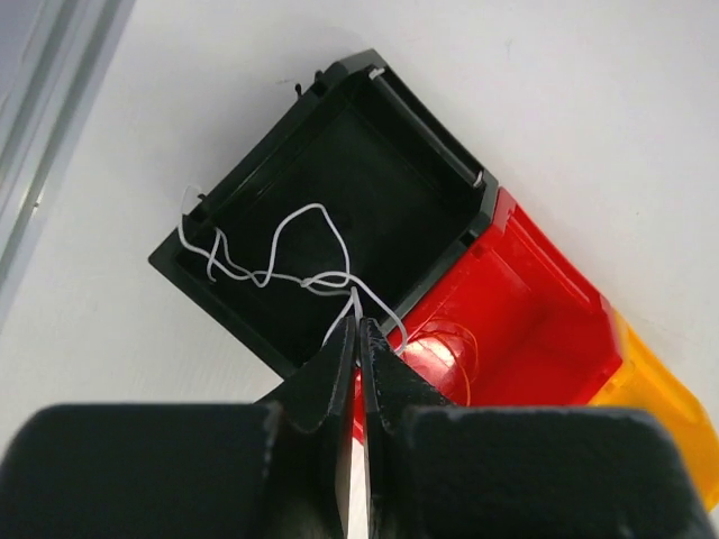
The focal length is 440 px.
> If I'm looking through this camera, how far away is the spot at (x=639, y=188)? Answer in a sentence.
I'd say 33.9 cm.
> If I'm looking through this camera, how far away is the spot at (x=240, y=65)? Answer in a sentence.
I'd say 29.1 cm.
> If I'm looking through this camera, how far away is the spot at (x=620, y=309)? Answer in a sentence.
I'd say 34.6 cm.
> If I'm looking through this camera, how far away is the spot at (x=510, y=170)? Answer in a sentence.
I'd say 32.3 cm.
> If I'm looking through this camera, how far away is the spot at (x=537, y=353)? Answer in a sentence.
I'd say 31.6 cm.
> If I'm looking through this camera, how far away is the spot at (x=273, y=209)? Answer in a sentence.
I'd say 30.0 cm.
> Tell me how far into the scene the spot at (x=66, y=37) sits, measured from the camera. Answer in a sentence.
It's 29.9 cm away.
